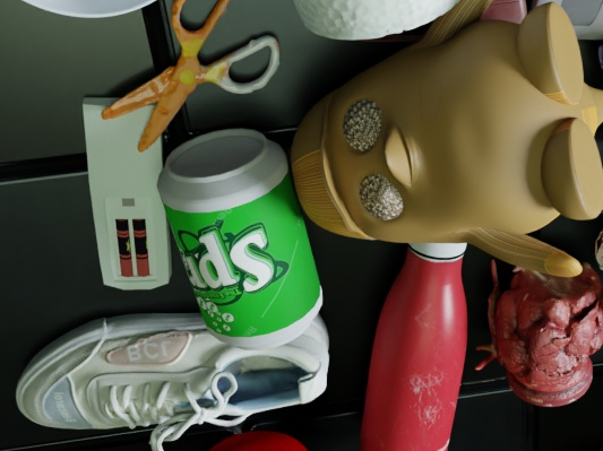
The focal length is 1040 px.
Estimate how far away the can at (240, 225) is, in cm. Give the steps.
Edges: (212, 131), (276, 347)
Actual span parallel to the image plane ≈ 15.7 cm
Span in pixels = √((276 − 212)² + (347 − 131)²) = 225 px
Distance from the camera = focal length × actual span / span in pixels = 1040 × 15.7 / 225 = 72.6 cm
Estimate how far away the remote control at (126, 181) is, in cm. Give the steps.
Edges: (114, 98), (129, 290)
Actual span parallel to the image plane ≈ 13.5 cm
Span in pixels = √((129 − 114)² + (290 − 98)²) = 193 px
Distance from the camera = focal length × actual span / span in pixels = 1040 × 13.5 / 193 = 72.7 cm
